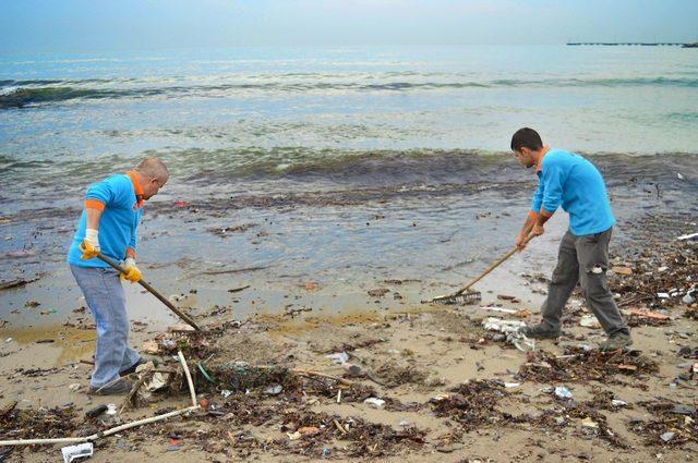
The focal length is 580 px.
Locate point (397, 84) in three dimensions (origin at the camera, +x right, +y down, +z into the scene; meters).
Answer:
(3.28, -9.95, 39.50)

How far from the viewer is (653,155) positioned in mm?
16219

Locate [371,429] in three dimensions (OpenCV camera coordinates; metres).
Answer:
(0.14, 1.29, 3.79)

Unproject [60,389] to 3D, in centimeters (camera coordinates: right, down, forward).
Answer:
(-231, 127, 469)

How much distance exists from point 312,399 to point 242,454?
2.84 feet

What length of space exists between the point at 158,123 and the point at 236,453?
22730 millimetres

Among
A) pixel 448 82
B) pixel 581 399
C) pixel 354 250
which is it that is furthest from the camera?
pixel 448 82

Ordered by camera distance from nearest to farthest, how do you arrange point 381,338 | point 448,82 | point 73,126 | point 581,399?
1. point 581,399
2. point 381,338
3. point 73,126
4. point 448,82

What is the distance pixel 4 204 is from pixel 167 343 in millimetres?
8658

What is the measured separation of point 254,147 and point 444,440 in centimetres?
1546

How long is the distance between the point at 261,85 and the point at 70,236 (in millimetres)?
31711

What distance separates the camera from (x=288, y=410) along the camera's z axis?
4.13m

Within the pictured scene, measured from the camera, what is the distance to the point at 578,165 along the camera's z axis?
4961 mm

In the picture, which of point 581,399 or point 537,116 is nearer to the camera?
point 581,399

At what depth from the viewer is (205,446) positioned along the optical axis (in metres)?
3.63

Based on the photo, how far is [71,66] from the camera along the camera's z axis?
58562 mm

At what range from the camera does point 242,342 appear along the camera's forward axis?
539cm

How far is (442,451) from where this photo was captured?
3.52m

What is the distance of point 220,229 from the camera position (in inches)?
382

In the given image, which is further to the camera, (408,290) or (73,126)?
(73,126)

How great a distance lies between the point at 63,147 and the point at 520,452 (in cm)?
1889

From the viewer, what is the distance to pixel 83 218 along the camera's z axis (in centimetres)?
436

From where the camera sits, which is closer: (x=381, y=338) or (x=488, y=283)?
(x=381, y=338)
